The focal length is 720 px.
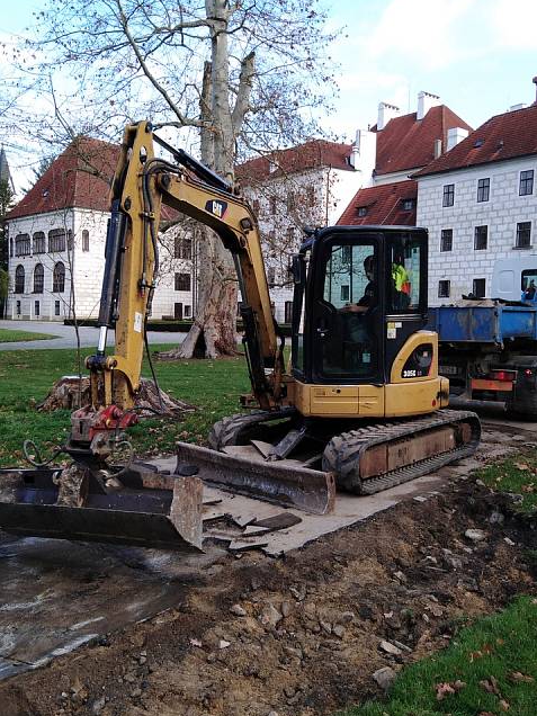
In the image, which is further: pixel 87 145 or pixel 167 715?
pixel 87 145

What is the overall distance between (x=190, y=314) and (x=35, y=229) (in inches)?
597

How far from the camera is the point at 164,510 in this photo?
4751 millimetres

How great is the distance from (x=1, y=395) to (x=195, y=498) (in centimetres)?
944

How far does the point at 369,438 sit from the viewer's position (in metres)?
7.09

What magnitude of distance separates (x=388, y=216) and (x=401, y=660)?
43.7 m

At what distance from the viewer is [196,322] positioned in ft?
75.7

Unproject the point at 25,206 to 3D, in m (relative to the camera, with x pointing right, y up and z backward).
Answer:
(-19.22, 11.96, -57.18)

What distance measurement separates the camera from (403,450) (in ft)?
25.5

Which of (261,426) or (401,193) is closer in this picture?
(261,426)

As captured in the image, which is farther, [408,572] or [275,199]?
[275,199]

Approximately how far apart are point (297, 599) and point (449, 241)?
39.4 metres

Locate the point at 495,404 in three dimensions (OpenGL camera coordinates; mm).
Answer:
(4045, -832, -12863)

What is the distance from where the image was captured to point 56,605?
458cm

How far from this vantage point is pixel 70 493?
4.84 meters

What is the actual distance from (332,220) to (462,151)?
10.2 metres

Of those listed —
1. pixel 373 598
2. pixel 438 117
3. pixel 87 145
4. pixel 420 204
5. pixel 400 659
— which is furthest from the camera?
pixel 438 117

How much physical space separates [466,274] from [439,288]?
1.77 metres

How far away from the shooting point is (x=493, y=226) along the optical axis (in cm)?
3934

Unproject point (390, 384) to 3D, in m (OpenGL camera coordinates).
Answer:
(1.26, -0.27, -7.48)

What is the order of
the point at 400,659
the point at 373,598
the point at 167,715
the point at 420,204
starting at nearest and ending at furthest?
1. the point at 167,715
2. the point at 400,659
3. the point at 373,598
4. the point at 420,204

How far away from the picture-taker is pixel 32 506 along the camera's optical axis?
4.85m

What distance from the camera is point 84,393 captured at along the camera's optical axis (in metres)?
5.44
